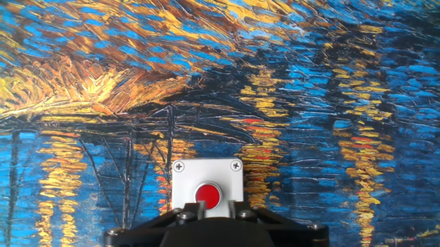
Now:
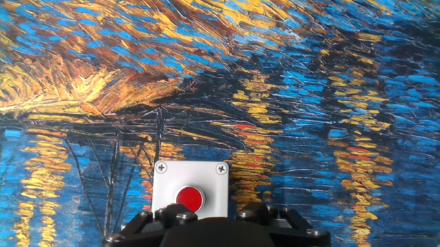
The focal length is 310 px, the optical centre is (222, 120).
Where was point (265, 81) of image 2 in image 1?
[271, 76]
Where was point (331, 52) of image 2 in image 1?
[334, 45]
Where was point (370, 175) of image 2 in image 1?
[373, 163]
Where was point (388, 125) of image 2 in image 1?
[390, 114]
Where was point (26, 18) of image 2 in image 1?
[31, 20]
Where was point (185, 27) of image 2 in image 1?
[191, 24]
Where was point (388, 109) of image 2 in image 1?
[390, 99]
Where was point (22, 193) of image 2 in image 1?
[41, 193]
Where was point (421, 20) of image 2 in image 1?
[421, 11]
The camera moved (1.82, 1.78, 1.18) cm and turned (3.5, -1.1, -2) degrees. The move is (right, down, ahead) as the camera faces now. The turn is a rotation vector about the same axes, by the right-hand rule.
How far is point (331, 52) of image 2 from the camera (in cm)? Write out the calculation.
Same point in image 1: (334, 45)
Lens distortion: small
Corrected for the turn = (334, 45) rotated by (-3.5, 1.1, 2) degrees = (342, 68)
Parallax in y = 68 - 52 = 16 px
Pixels from centre = 68 - 120 = -52 px
Depth = (focal length * move down - pixels from centre * move ahead) / parallax = (310 * 1.78 - (-52) * 1.18) / 16 = (551.8 - (-61.36)) / 16 = 613.16 / 16 = 38.3 cm
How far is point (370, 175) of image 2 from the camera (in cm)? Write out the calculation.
Same point in image 1: (373, 163)
Lens distortion: small
Corrected for the turn = (373, 163) rotated by (-3.5, 1.1, 2) degrees = (380, 188)
Parallax in y = 188 - 175 = 13 px
Pixels from centre = 188 - 120 = 68 px
Depth = (focal length * move down - pixels from centre * move ahead) / parallax = (310 * 1.78 - 68 * 1.18) / 13 = (551.8 - 80.24) / 13 = 471.56 / 13 = 36.3 cm
